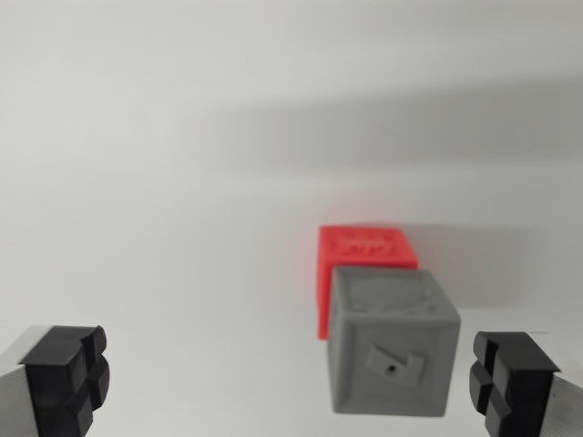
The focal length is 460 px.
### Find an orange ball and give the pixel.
This photo doesn't show any orange ball.

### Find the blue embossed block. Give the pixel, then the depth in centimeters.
I don't see a blue embossed block.

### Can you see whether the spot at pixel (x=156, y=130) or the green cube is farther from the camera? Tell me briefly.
I'd need a view that shows the green cube, and this one doesn't.

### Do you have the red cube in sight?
Yes

